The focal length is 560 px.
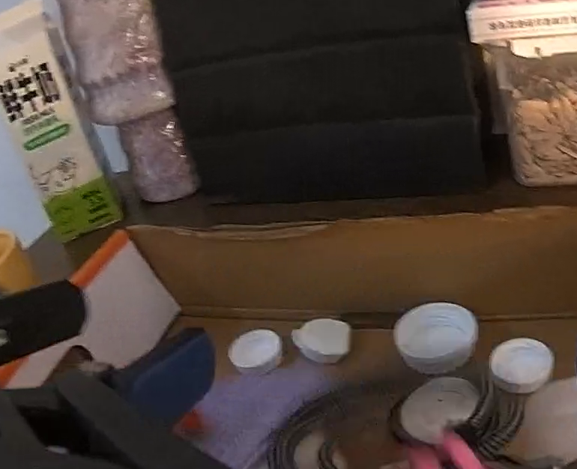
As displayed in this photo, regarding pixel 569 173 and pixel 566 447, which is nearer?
pixel 566 447

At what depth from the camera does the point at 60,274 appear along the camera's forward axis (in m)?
0.492

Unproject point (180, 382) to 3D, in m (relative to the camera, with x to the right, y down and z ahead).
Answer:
(-0.024, 0.031, 0.115)

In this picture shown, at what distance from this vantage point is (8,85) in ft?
1.538

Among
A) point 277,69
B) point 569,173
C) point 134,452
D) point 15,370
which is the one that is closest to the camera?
point 134,452

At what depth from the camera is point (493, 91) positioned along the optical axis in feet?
1.274

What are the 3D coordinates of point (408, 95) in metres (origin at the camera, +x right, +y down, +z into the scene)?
(0.086, -0.102, 0.393)

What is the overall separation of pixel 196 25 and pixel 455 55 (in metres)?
0.215

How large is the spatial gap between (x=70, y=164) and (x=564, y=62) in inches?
17.49

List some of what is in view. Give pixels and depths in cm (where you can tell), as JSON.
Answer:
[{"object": "braided cable", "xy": [321, 441]}, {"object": "cardboard box", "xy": [396, 261], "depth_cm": 29.1}]

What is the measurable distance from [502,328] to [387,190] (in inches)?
7.36

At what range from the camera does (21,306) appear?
14.2cm

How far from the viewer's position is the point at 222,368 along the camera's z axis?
32.2 centimetres

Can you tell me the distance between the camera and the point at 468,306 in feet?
0.952

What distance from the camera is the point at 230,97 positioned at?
461 millimetres

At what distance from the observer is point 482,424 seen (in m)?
0.222

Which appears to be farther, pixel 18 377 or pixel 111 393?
pixel 18 377

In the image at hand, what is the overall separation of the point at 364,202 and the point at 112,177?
0.283 metres
